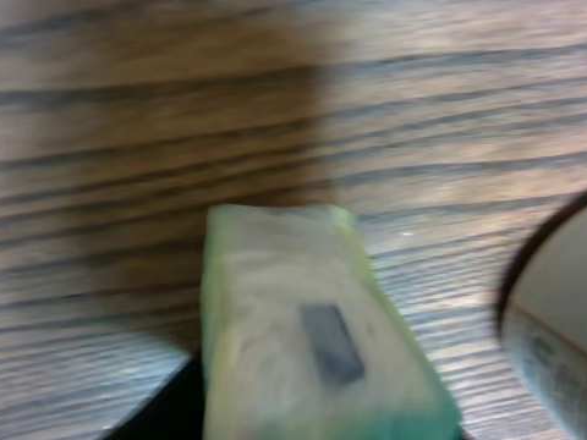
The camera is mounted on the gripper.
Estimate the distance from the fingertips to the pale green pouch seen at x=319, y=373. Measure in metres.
0.038m.

